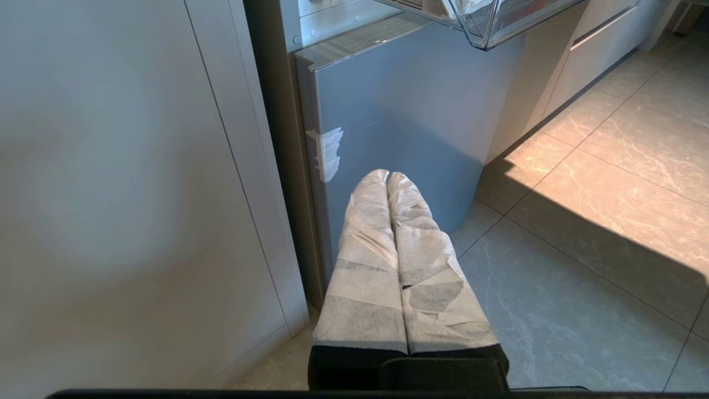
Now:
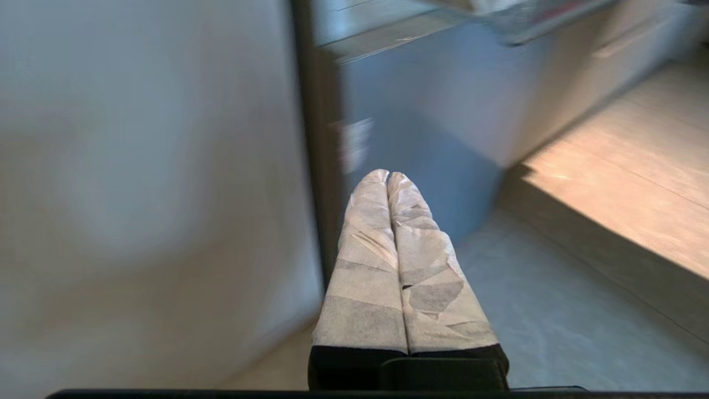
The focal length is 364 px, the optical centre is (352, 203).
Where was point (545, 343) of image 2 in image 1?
[533, 337]
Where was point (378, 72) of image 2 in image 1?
[350, 77]
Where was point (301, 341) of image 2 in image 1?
[286, 355]
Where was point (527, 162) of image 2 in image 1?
[508, 157]
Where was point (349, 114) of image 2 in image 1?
[323, 122]
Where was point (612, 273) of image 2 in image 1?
[594, 263]
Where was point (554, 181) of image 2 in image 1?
[534, 174]
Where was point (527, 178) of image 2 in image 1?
[508, 173]
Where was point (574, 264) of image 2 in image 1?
[556, 257]
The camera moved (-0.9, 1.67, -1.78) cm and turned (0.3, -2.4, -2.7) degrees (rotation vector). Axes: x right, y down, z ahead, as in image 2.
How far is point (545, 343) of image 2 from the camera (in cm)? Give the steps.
In image 1: (533, 337)
Lens distortion: small
Without the rotation = (533, 337) rotated by (-0.3, 2.4, 2.7) degrees = (546, 351)
Parallax in y = 351 - 343 = 8 px, too small to triangulate
Estimated depth ~ 101.7 cm
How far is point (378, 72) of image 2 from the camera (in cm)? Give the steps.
In image 1: (350, 77)
Lens distortion: small
Without the rotation = (350, 77) rotated by (-0.3, 2.4, 2.7) degrees = (371, 79)
Parallax in x = 371 - 378 = -7 px, too small to triangulate
Estimated depth ~ 51.3 cm
